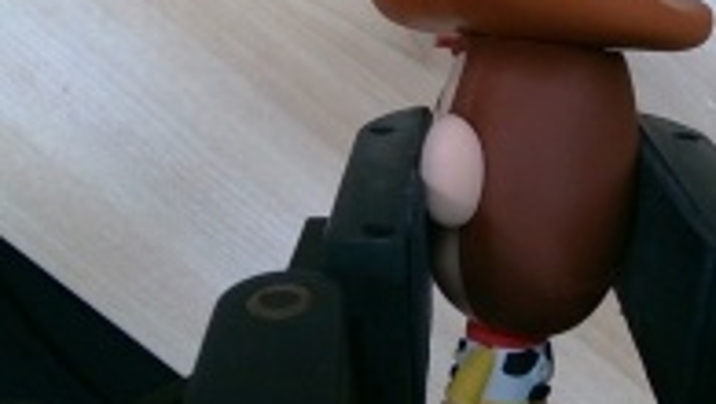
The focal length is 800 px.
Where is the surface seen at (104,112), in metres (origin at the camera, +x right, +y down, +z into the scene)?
(-0.083, -0.030, 0.276)

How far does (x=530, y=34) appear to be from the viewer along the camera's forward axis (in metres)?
0.082

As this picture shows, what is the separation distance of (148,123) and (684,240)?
0.224m

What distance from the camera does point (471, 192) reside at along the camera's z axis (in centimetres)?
8.6

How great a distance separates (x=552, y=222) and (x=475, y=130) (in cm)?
1.3

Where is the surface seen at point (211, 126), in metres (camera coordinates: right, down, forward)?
(-0.048, -0.025, 0.272)

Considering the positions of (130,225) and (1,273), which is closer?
(130,225)

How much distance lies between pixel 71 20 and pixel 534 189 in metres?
0.227

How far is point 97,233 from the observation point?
0.920 ft

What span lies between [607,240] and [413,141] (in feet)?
0.084

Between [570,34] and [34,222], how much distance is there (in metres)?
0.241

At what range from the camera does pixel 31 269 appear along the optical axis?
0.340 m

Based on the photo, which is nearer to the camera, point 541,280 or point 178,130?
point 541,280

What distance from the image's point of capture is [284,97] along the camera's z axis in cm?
26.8

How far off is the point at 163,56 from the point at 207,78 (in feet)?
0.053

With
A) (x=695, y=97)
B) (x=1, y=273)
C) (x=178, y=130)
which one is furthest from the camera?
(x=1, y=273)

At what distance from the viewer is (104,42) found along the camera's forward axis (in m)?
0.273

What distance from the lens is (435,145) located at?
0.291 feet

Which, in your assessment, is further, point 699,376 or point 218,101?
point 218,101

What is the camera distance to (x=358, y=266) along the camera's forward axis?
7.7cm

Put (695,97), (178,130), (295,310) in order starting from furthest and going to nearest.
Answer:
(178,130) > (695,97) > (295,310)

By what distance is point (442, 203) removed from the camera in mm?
87

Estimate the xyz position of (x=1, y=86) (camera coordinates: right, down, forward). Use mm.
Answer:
(-117, -39, 279)
